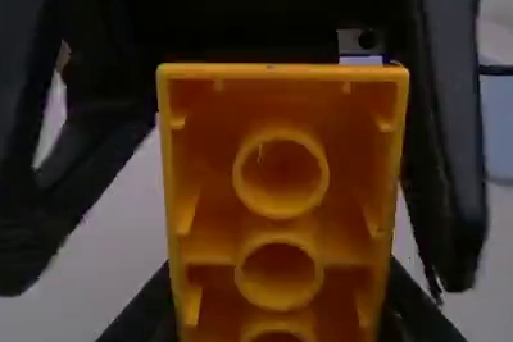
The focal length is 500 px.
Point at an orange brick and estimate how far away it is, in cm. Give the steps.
Location: (280, 228)
Opposite edges: (167, 232), (393, 232)
Size in the image = 393 - 167 = 226 px
Real size ≈ 3.1 cm
Distance = focal length * real size / size in the image = 500 * 3.1 / 226 = 6.9 cm
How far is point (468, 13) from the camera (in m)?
0.072
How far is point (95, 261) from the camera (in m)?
0.390
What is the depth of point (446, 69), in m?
0.068
